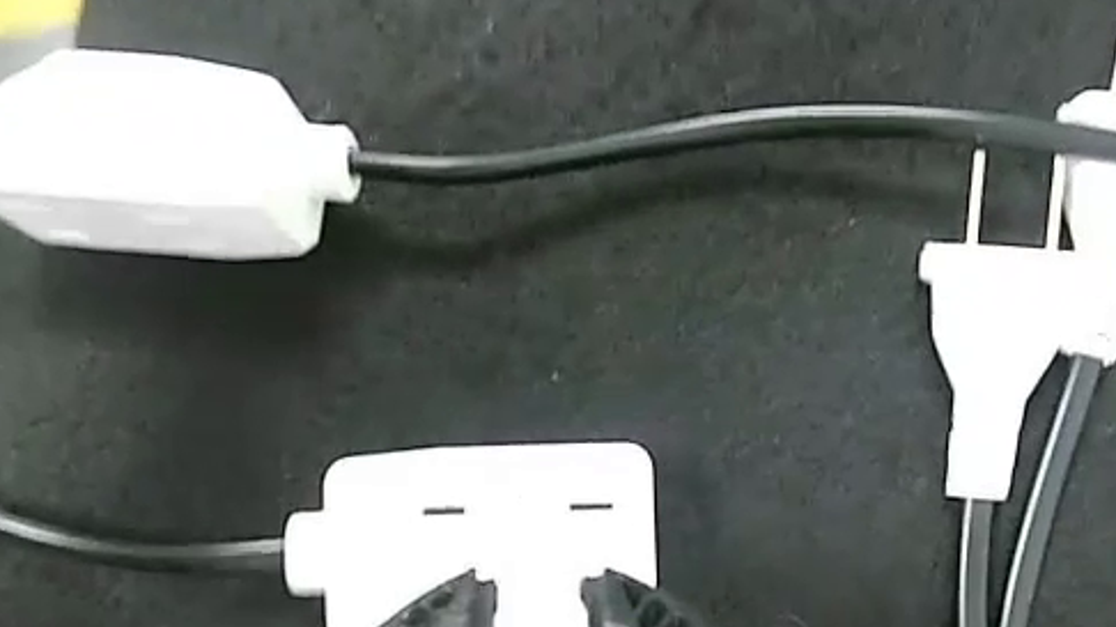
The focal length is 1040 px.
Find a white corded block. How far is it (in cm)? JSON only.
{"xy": [136, 152], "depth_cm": 14.4}
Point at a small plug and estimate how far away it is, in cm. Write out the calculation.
Pixel: (1000, 297)
Endpoints: (930, 298), (1056, 348)
Size in the image = √((1056 - 930)² + (348 - 298)²) = 136 px
Real size ≈ 2.0 cm
Depth = focal length · real size / size in the image = 1040 · 2.0 / 136 = 15.3 cm
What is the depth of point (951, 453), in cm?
16.2
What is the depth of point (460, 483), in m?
0.156
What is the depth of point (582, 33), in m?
0.172
